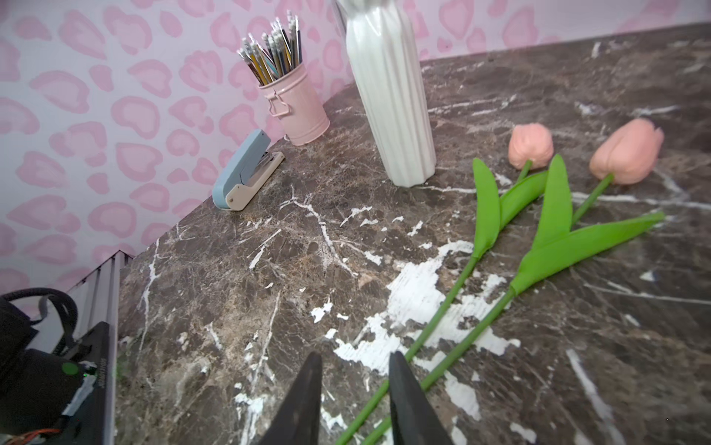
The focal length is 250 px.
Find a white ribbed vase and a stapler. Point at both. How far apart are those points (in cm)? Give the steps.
White ribbed vase: at (381, 47), depth ~ 19.8 cm
Stapler: at (253, 164), depth ~ 43.5 cm
Gap in the image plane ~ 20.1 cm
Depth gap = 43.5 - 19.8 = 23.7 cm
Straight-line distance = sqrt(gap in the image plane**2 + depth gap**2) = sqrt(20.1**2 + 23.7**2) = 31.1 cm
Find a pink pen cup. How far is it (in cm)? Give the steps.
Location: (294, 102)
Opposite edges: (275, 117), (318, 97)
Size in the image = sqrt((318 - 275)**2 + (117 - 97)**2) = 47 px
Physical size ~ 8.9 cm
Depth = focal length * physical size / size in the image = 250 * 8.9 / 47 = 47.3 cm
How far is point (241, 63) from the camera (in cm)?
54.9
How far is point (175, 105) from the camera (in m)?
0.50
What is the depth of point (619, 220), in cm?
18.1
